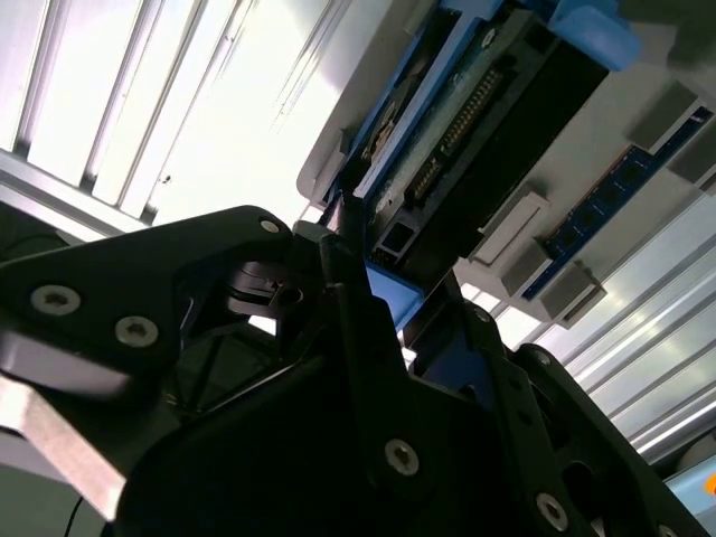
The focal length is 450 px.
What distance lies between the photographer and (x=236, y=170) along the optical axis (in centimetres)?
27.1

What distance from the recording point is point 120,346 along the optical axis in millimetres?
66

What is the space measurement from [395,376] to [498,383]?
0.089ft

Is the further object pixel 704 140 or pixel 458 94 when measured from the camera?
pixel 704 140

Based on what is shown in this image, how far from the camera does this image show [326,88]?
0.801 feet

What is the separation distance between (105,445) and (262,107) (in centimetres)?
22.2

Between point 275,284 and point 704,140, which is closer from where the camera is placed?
point 275,284

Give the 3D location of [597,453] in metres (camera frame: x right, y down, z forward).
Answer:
(0.054, 0.042, 0.098)

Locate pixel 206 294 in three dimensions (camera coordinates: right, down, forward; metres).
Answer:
(-0.033, 0.007, 0.098)

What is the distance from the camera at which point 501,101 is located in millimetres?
107

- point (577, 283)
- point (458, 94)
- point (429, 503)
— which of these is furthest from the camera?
point (577, 283)

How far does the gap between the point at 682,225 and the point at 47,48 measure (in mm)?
391

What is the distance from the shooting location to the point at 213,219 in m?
0.103

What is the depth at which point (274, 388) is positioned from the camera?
0.250ft

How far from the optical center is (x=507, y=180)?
0.112 m

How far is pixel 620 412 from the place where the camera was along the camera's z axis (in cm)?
37.8

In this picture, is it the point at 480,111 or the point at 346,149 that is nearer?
the point at 480,111

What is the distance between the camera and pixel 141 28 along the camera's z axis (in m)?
0.230

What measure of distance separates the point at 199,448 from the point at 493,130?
0.092 metres

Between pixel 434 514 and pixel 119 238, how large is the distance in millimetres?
73

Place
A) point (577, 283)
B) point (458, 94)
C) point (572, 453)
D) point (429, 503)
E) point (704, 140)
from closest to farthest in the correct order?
point (429, 503), point (572, 453), point (458, 94), point (704, 140), point (577, 283)

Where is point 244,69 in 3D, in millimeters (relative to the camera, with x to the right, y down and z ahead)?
(-61, -106, 240)

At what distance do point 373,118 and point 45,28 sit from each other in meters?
0.181
